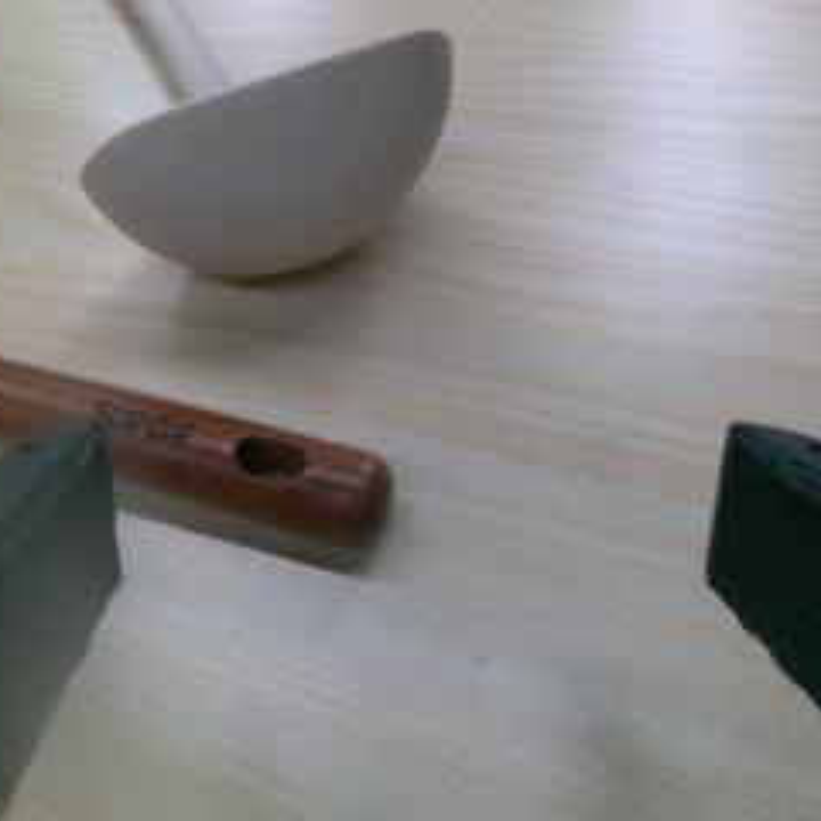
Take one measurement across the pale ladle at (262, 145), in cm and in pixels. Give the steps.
Actual size ~ 6.2 cm
Opposite edges: (129, 130), (421, 164)
Size in pixels = sqrt((421 - 129)**2 + (164 - 130)**2) = 294 px
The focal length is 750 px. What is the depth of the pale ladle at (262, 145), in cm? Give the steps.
Depth = focal length * actual size / size in pixels = 750 * 6.2 / 294 = 15.8 cm
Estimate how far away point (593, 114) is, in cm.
22.3
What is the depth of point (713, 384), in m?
0.162
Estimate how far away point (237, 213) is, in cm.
15.3
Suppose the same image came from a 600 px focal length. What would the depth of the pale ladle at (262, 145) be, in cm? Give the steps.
Depth = focal length * actual size / size in pixels = 600 * 6.2 / 294 = 12.7 cm
